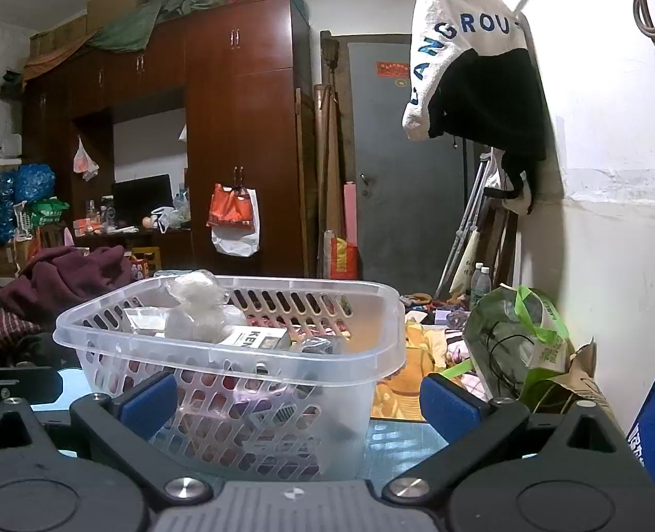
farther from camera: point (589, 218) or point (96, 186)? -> point (96, 186)
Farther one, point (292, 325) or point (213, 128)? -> point (213, 128)
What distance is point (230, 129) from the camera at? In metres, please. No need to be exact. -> ~2.4 metres
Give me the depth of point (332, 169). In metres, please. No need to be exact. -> ~2.7 metres
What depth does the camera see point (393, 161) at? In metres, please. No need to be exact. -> ~2.6 metres
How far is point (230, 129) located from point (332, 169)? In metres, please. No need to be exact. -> ~0.8 metres
